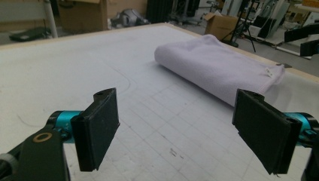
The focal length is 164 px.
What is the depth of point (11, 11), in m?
1.427
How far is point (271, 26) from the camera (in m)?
2.857
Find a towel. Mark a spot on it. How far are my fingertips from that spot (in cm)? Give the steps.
Where the fingertips would meet: at (173, 101), depth ≈ 11.4 cm
Towel: at (214, 64), depth ≈ 27.0 cm
Forward = object depth - fingertip depth = 27.0 - 11.4 = 15.6 cm
Right of the fingertips ≈ 8.1 cm
Down from the fingertips ≈ -5.0 cm
Distance = sqrt(forward^2 + right^2 + down^2) = sqrt(15.6^2 + 8.1^2 + (-5.0)^2) = 18.3 cm
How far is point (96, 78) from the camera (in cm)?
25.7
